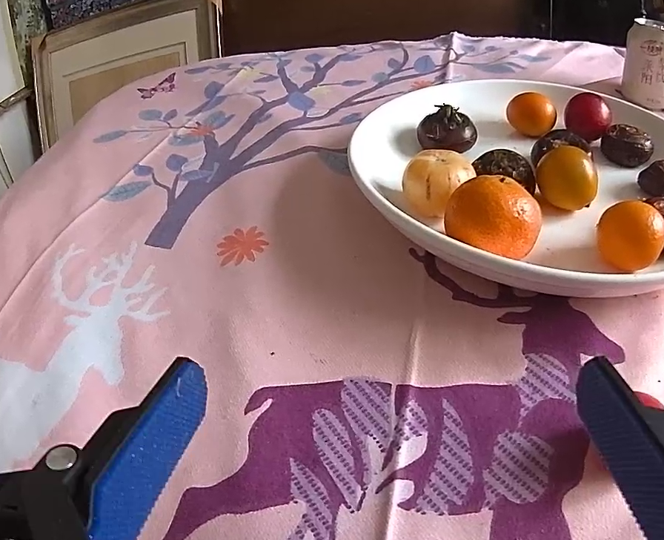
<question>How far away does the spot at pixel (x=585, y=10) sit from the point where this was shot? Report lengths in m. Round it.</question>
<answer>0.87</answer>
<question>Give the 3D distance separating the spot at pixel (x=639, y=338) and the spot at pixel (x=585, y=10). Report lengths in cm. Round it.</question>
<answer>108</answer>
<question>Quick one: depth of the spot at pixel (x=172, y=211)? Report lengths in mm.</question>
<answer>305</answer>
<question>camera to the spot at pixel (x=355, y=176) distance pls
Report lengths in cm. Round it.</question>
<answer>24</answer>
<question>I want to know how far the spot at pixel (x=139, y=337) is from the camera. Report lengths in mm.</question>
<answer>220</answer>
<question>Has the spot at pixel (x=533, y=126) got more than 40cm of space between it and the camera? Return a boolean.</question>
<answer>false</answer>
